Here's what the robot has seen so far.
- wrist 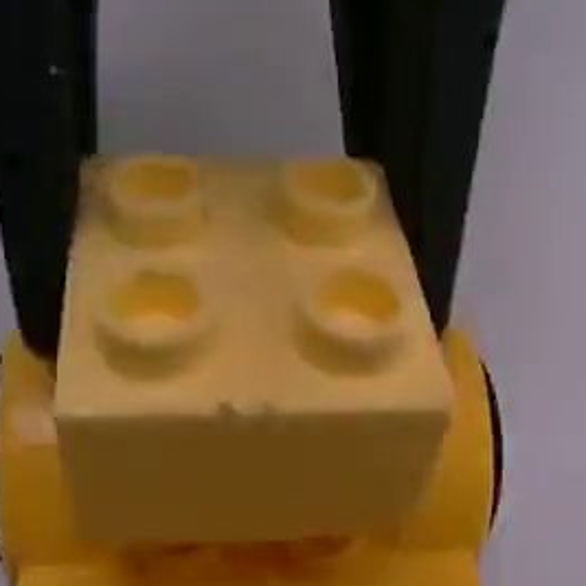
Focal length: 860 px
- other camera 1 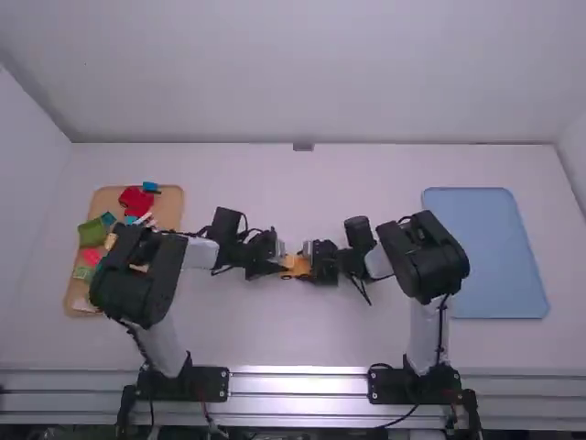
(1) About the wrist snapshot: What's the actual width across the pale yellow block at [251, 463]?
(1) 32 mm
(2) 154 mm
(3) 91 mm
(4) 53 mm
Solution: (1) 32 mm
